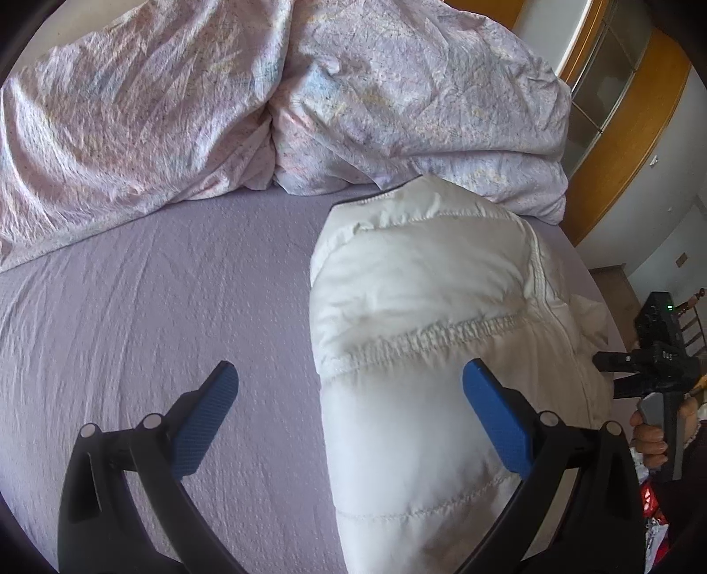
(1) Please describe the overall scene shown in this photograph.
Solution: A white, padded, quilted item lies on a lilac sheet, with crumpled pastel floral bedding bunched up behind it. Two dark gripper jaws with blue pads extend into the foreground. At the right, a hand holds a black device, with wood-trimmed panels and pale walls beyond.
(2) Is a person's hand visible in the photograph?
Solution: Yes, at the right edge.
(3) How far apart, point to point, are the point at (178,303) and the point at (146,254)? In centimetres, please. Number only.
Solution: 8.3
(4) Can you tell if the point at (523,125) is closer to the camera than the lilac bed sheet near (155,287)?
Solution: no
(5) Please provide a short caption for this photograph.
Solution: White quilted item on a lilac bed
(6) What's the range from the camera to the point at (181,413)? In centimetres, please. Number only.
Solution: 6.9
(7) Range to the point at (452,344)? In centimetres, please. Number only.
Solution: 13.6
